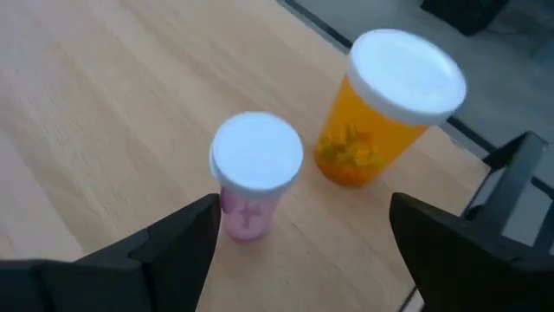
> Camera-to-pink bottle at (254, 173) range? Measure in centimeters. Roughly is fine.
8 cm
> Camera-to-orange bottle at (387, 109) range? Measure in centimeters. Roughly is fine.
10 cm
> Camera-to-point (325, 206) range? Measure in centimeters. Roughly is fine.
14 cm
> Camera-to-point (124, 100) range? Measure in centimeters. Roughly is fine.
15 cm
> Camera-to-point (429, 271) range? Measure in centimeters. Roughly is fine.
8 cm
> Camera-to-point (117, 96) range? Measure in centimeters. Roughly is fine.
16 cm
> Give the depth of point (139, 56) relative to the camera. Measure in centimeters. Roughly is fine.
17 cm
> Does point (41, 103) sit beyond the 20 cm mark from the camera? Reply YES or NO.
NO
